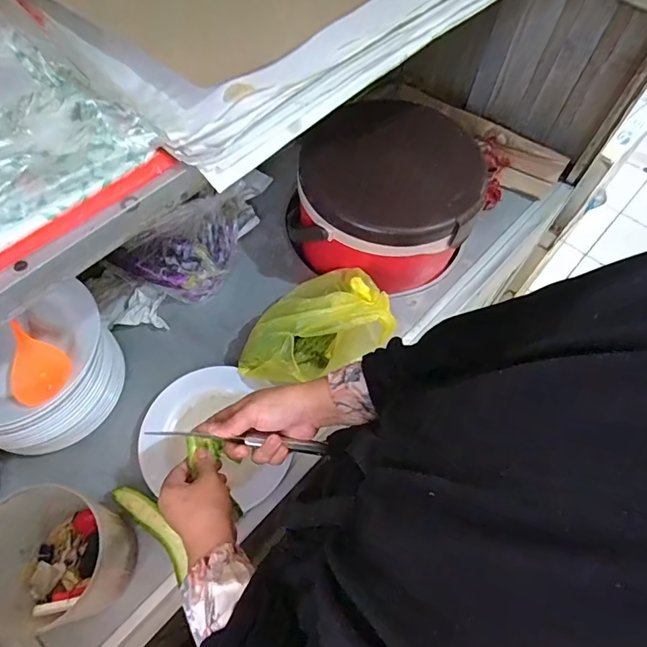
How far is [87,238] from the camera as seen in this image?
1.071 feet

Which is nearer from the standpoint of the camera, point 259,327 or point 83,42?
point 83,42

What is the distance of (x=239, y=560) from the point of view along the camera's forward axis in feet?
1.273

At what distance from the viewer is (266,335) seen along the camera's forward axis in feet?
2.197

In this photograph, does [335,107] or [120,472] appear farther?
[120,472]

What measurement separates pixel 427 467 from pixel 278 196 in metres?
0.705

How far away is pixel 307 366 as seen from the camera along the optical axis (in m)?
0.701

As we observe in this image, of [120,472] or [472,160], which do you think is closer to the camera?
[120,472]

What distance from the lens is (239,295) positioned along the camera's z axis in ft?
2.538

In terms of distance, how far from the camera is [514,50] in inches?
36.72

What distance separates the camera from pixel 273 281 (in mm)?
808

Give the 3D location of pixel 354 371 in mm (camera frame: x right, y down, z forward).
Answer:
(31, 51, 457)

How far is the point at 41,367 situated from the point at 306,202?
443mm

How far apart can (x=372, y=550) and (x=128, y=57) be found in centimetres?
43.2

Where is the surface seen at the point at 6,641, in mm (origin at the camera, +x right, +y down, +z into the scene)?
(-376, 377, 488)

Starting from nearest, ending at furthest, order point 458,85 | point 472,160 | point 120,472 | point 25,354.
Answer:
point 25,354 → point 120,472 → point 472,160 → point 458,85

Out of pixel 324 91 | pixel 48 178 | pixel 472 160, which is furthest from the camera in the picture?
pixel 472 160

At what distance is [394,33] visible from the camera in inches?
16.91

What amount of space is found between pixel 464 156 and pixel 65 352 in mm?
670

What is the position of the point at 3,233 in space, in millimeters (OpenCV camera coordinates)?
(-215, -59, 299)

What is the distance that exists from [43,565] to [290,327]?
45.1cm

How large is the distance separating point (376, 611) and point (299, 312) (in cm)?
48.7

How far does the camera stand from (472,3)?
0.479 meters
